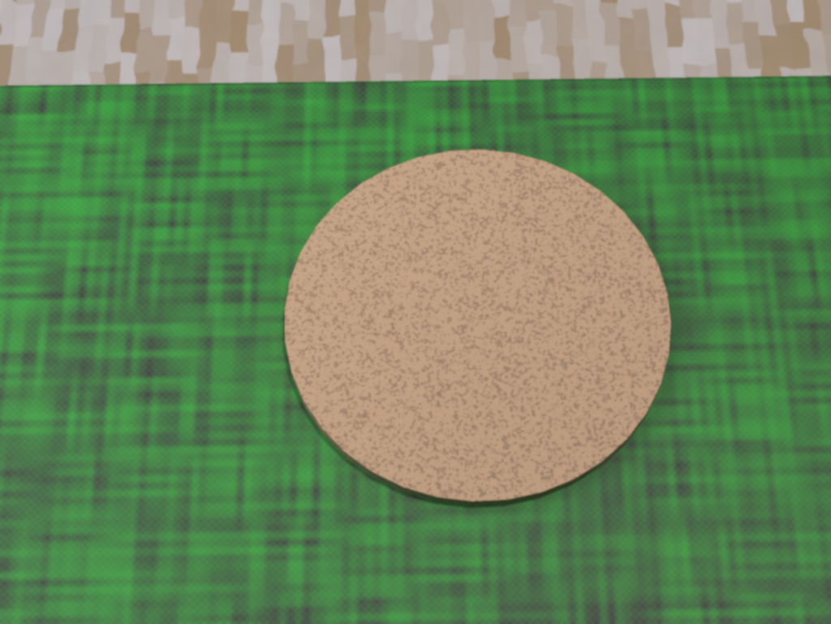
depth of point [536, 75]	131.3 cm
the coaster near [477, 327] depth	41.7 cm
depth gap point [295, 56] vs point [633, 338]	90.7 cm
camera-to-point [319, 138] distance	44.4 cm
